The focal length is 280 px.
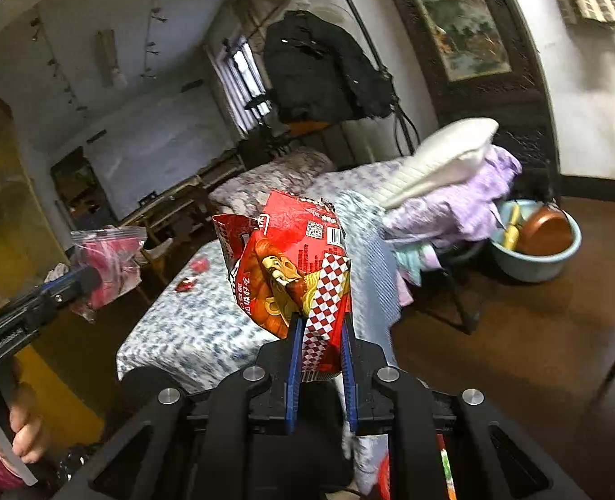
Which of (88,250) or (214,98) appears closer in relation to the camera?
(88,250)

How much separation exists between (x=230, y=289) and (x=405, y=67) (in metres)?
1.436

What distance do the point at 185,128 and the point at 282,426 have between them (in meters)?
4.024

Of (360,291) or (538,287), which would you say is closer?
(360,291)

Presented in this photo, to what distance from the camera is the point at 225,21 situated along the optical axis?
85.79 inches

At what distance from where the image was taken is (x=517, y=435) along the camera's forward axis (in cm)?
4.2

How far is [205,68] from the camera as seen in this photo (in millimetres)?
3077

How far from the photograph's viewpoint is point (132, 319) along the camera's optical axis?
5.558 feet

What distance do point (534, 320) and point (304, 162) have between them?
1.624 m

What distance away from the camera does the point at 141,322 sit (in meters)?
0.554

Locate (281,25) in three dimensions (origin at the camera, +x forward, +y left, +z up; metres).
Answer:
(1.068, 0.148, 1.132)

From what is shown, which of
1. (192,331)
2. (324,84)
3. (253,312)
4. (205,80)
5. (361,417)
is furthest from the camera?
(205,80)

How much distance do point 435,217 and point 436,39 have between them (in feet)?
3.324

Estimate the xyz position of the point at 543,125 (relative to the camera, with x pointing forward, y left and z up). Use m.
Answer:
(0.740, -0.954, 0.515)

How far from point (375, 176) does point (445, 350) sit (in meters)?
0.949

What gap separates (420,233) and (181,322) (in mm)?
567

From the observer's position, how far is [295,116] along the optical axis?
3.999 feet

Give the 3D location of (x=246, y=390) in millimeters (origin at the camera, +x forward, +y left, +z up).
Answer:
(71, 18, -39)

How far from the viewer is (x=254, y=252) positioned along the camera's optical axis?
129 millimetres

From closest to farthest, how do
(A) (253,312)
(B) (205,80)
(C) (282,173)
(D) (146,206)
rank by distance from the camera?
(A) (253,312) → (C) (282,173) → (D) (146,206) → (B) (205,80)

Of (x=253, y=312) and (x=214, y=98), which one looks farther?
(x=214, y=98)

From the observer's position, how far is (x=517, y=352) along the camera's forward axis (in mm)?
576

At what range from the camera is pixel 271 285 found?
0.125 metres
